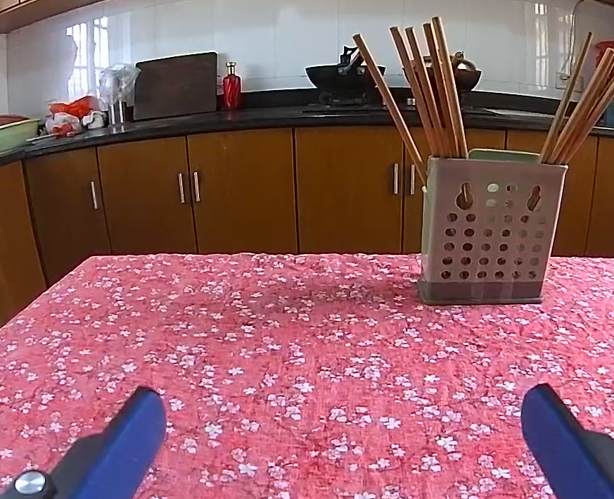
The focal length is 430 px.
Looking through the camera, point (325, 167) is about 1.5 m away.
Looking through the camera, point (143, 162) is about 1.5 m away.
How much farther point (373, 158) is than point (113, 450) from the camera: 1.4 m.
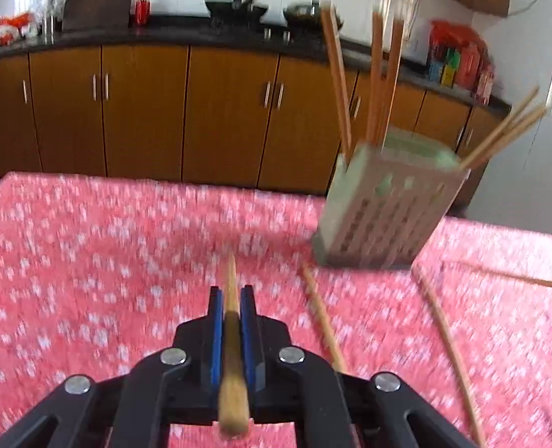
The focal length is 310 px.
Looking through the camera, point (258, 19) is about 1.3 m away.
Looking through the camera, point (162, 174) is about 1.4 m away.
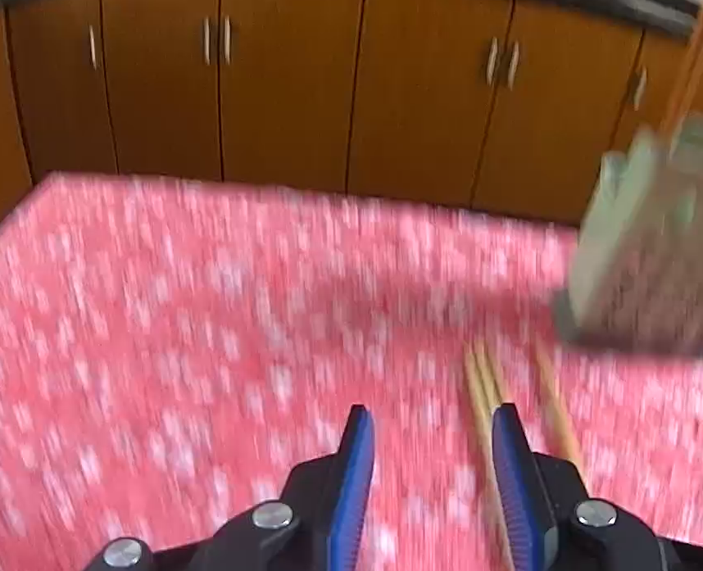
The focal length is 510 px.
Looking through the camera, point (588, 84) is about 1.2 m away.
Looking through the camera, point (88, 253) is about 0.3 m away.
